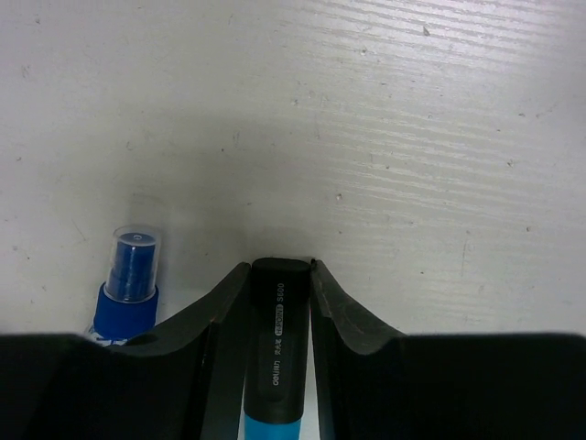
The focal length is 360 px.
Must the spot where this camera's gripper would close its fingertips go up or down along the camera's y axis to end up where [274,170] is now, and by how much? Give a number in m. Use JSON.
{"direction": "up", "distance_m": 0.039}

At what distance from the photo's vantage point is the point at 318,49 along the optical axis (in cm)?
12.4

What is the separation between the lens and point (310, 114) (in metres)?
0.131

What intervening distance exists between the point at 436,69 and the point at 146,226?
4.91 inches

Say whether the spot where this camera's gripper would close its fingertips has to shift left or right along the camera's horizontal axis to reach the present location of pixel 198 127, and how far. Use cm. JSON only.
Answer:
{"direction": "left", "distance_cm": 3.1}

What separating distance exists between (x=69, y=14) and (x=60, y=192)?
66 millimetres

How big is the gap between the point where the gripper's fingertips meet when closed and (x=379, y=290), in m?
0.042

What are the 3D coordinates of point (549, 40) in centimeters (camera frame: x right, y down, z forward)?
(8.5, -6.0, 11.9)

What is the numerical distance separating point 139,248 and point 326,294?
7.1 cm

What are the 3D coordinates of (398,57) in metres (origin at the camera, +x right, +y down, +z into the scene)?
(0.036, -0.056, 0.123)

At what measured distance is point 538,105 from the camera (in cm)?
12.5

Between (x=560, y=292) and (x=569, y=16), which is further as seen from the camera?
(x=560, y=292)

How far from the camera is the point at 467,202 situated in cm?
13.7

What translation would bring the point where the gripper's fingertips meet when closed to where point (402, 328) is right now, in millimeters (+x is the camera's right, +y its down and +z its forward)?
(52, 27, 7)

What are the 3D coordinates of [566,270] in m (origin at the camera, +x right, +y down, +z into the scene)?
(0.109, 0.019, 0.144)

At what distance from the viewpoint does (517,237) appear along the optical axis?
141 millimetres

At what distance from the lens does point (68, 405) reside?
3.4 centimetres

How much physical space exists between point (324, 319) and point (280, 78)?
0.279 feet

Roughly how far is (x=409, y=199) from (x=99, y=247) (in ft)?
0.424

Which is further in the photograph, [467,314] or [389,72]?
[467,314]

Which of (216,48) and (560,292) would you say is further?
(560,292)

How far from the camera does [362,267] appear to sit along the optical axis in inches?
5.84

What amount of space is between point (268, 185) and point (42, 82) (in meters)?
0.092

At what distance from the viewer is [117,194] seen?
5.69 inches

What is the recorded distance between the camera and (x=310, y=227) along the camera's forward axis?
144 mm
